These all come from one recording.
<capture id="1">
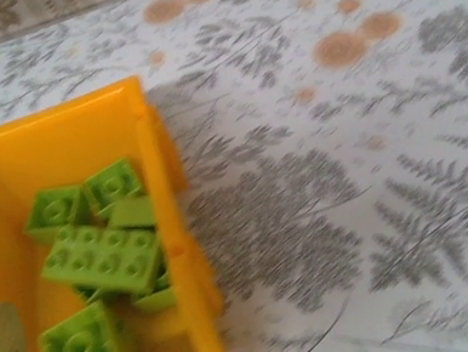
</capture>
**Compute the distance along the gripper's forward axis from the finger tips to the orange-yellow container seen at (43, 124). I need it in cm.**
18.7

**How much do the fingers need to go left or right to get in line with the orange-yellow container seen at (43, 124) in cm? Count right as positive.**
-12.3

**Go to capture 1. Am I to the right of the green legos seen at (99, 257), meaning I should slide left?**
yep

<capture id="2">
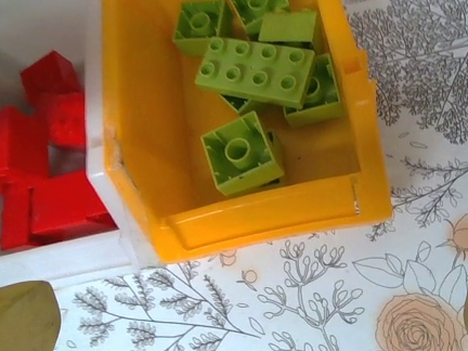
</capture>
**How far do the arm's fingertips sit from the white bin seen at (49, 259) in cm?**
18.1

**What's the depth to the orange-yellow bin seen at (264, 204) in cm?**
20.1

